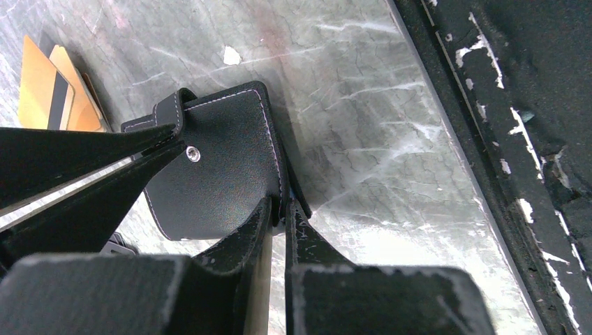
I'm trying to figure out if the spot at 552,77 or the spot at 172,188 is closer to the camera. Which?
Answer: spot at 552,77
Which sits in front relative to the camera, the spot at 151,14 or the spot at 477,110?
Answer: spot at 477,110
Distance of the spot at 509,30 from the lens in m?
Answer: 0.094
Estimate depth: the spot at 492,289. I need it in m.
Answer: 0.126
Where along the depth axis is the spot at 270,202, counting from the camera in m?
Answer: 0.136
